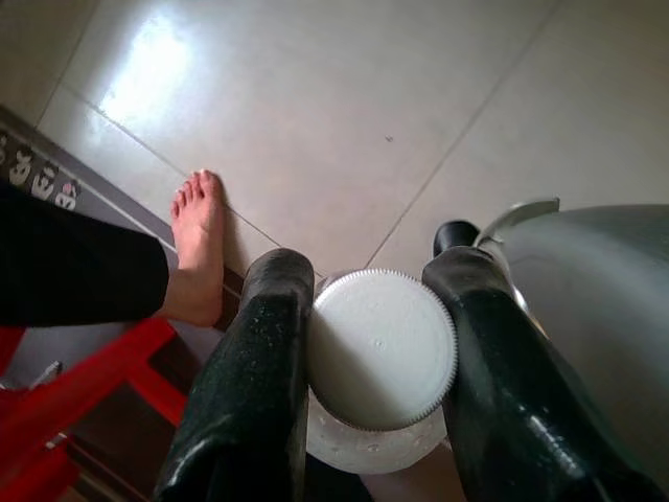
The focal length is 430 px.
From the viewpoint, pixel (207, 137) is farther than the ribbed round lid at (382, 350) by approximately 58.6 centimeters.
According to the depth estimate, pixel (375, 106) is 59.4 centimeters from the camera.
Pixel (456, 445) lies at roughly 7.5 centimeters from the camera.
